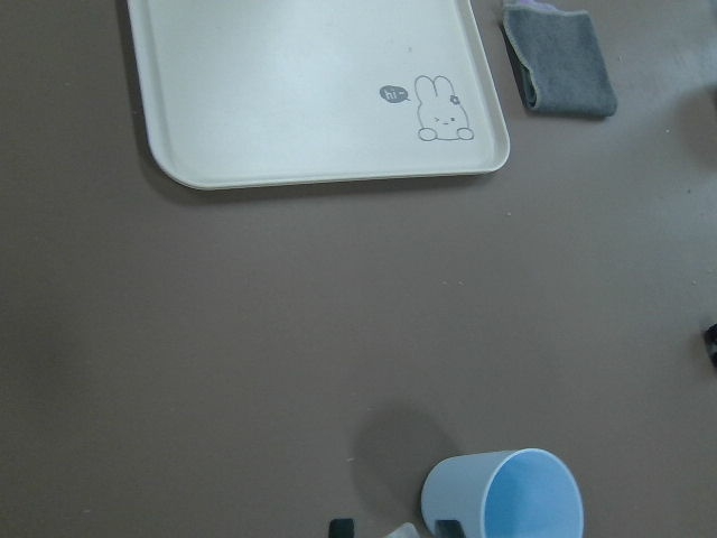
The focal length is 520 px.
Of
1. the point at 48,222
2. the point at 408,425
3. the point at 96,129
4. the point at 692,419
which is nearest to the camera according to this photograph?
the point at 48,222

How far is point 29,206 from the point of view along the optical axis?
307 millimetres

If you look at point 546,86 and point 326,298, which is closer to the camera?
point 326,298

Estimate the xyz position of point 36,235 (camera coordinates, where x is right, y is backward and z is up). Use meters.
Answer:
(-0.189, -0.305, 0.021)

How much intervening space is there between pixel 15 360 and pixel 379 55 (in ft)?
1.154

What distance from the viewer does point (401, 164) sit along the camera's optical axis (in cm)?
42.7

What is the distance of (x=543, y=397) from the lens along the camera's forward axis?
433 mm

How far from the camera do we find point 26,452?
0.277m

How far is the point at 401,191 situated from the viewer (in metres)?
0.424

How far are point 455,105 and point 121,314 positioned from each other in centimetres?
32.8

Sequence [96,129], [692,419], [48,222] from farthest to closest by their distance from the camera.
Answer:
1. [692,419]
2. [96,129]
3. [48,222]

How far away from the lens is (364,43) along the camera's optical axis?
444 millimetres

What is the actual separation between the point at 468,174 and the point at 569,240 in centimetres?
12.6

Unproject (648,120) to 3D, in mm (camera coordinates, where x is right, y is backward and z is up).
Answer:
(330, -594, 173)

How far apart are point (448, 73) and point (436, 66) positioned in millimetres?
13

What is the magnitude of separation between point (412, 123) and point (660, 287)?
0.310 m

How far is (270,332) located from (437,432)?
0.474ft

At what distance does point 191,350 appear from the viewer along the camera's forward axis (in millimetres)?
326

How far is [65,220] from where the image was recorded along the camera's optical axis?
0.314 meters

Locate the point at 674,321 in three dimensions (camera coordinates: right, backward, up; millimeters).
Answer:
(321, -528, -50)

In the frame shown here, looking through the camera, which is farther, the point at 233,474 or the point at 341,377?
the point at 341,377

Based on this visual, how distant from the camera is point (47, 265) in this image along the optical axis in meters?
0.304

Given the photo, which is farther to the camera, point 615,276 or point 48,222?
point 615,276
